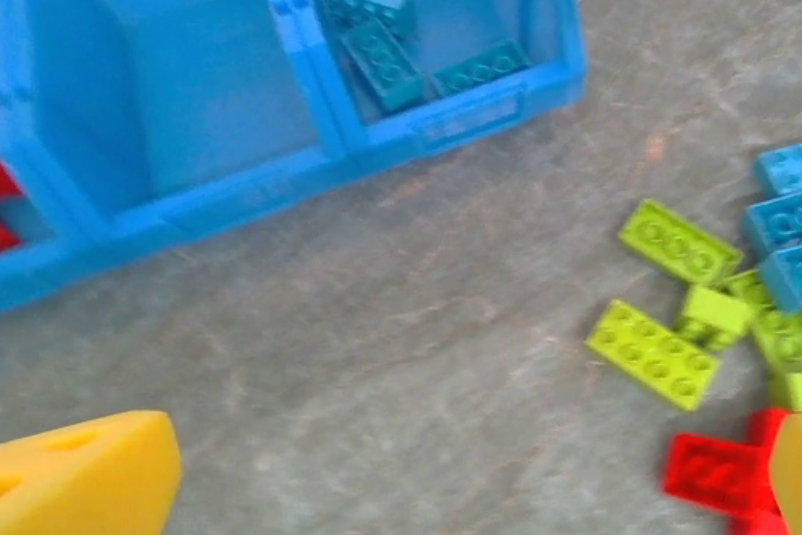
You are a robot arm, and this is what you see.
Quick one: depth of the blue bin near [179, 94] in m? No need to be exact. -> 0.45
Estimate the left/right move needed to align the gripper with the blue bin near [179, 94]. I need it in m. No need to be exact. Positive means right. -> -0.22
left or right of the gripper, the lime brick near [628, 338]? -> right
Tell me the distance between the camera and the lime brick near [628, 338]. I need it in m. No need to be exact. -> 0.33
